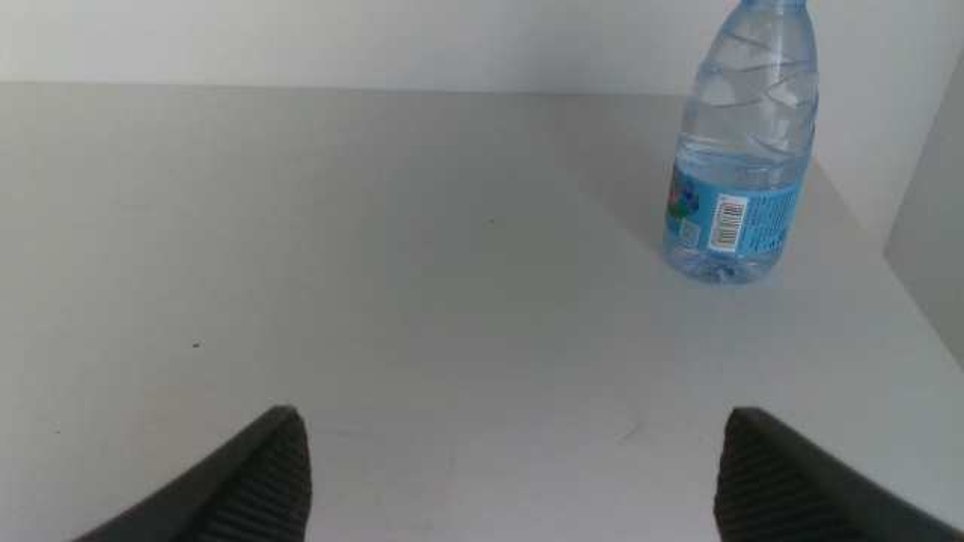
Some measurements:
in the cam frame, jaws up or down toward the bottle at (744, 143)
up
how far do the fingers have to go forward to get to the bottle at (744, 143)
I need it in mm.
233
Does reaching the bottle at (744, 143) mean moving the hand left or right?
right
